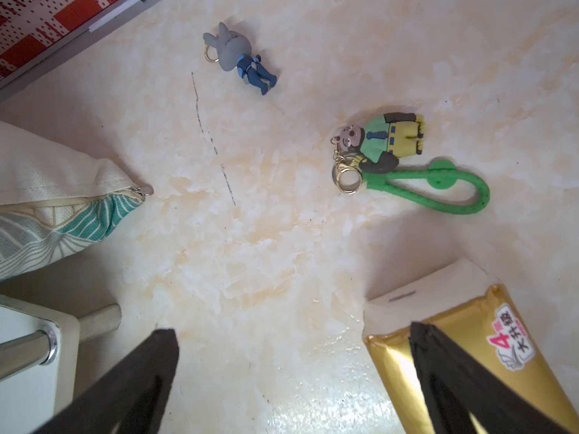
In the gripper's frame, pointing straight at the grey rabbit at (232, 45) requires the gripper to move up.
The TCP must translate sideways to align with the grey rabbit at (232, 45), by 58mm to the left.
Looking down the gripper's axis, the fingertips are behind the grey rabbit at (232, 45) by 210mm.
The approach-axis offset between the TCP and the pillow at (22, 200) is 124mm.
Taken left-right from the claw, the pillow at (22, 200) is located 224mm to the left.
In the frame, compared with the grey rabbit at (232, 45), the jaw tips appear lower.
